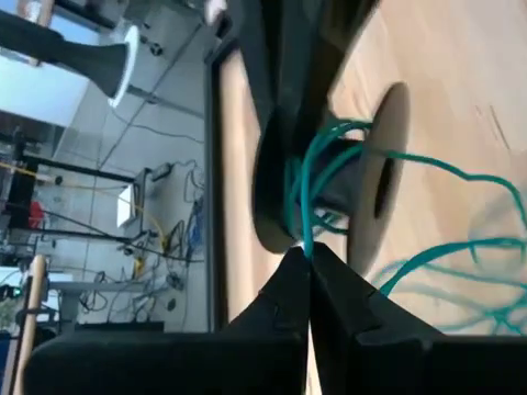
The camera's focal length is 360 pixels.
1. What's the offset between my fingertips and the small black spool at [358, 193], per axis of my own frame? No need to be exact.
right 16 mm, up 18 mm and forward 13 mm
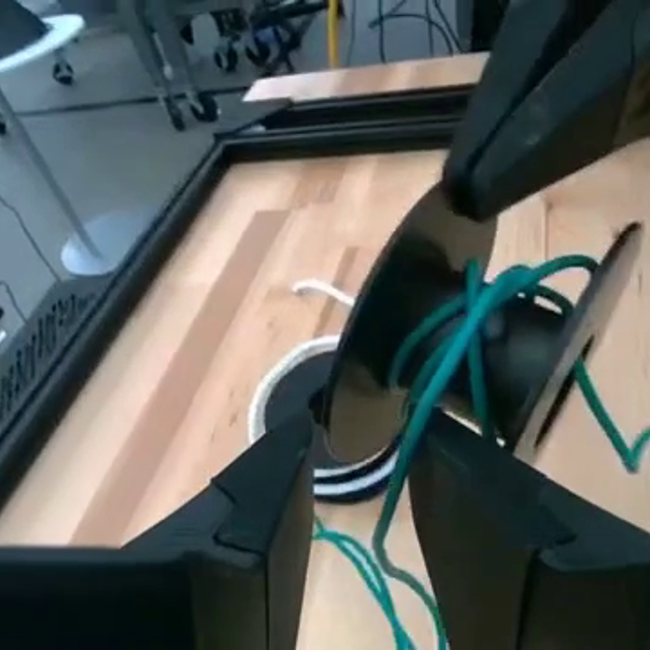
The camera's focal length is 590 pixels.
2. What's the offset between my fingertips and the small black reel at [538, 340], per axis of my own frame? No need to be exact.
right 30 mm, up 18 mm and forward 1 mm
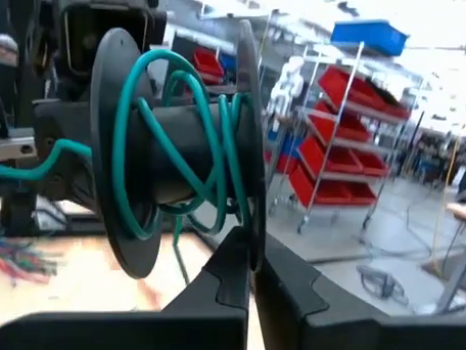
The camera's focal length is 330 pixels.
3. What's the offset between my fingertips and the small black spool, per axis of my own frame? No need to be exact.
left 33 mm, up 15 mm and forward 13 mm
